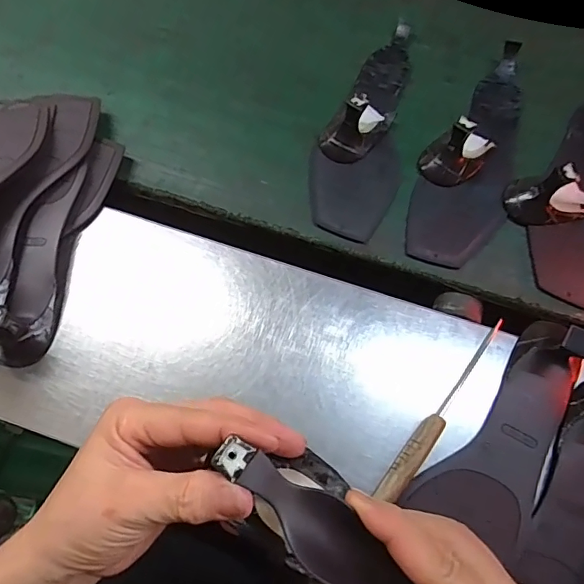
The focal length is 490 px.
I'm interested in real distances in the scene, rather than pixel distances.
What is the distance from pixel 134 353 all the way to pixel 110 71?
0.322 m

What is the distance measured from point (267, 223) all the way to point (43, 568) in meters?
0.320

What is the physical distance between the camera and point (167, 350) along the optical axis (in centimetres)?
40.4

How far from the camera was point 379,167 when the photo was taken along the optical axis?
48.5cm

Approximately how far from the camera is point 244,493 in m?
0.211

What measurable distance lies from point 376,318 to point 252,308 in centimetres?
10.6

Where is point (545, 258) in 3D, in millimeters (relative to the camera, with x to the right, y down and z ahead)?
(232, -31, 452)

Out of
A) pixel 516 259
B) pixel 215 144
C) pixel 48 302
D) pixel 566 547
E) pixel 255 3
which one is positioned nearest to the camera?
pixel 566 547

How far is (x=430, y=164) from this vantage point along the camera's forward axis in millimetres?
487

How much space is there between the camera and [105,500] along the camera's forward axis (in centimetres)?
22.7

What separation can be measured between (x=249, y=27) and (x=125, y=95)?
0.532 feet

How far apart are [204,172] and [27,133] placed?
15.9 cm

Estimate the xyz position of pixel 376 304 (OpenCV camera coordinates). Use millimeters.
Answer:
(72, 11, 423)

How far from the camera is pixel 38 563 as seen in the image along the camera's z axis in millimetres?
233

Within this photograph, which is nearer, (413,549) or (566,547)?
(413,549)

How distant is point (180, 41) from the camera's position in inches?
21.72

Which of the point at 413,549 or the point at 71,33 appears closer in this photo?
the point at 413,549

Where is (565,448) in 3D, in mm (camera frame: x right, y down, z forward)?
(207, 118, 372)

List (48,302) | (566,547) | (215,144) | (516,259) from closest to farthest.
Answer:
(566,547) → (48,302) → (516,259) → (215,144)

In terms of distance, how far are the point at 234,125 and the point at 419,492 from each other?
0.386 metres

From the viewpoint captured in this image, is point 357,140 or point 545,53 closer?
point 357,140

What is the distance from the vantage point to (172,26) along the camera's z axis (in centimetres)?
55.6

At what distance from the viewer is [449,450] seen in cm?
37.7
